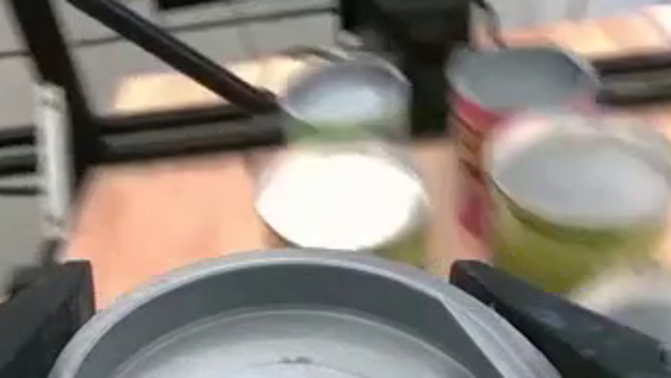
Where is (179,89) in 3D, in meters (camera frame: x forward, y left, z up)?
(0.816, 0.189, 0.120)

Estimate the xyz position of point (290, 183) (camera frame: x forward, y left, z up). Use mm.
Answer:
(289, 20, 2)

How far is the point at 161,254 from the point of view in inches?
23.86

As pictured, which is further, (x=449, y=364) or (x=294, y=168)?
(x=294, y=168)

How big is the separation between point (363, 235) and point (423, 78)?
438 mm

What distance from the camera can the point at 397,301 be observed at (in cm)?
9.5

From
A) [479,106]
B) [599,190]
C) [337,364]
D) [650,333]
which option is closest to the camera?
[337,364]

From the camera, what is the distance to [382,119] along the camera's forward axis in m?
0.344

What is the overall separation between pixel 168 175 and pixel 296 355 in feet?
2.050

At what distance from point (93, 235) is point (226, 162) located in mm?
152

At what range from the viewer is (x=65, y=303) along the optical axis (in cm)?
8.4

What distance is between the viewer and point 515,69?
363mm

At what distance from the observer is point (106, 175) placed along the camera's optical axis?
2.303 ft

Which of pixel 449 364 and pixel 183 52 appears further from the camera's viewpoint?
pixel 183 52

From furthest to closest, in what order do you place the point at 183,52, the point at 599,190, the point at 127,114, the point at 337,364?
1. the point at 127,114
2. the point at 183,52
3. the point at 599,190
4. the point at 337,364

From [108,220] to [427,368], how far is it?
60.3 cm

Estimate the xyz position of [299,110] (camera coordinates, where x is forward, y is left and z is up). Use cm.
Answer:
(36.0, 2.0, 4.0)

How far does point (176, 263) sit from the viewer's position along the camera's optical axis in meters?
0.597

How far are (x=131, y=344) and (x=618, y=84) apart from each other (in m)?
0.722

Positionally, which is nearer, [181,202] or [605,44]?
[181,202]

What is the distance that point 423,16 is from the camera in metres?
0.632

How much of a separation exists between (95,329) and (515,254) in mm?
217

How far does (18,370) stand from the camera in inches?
2.72
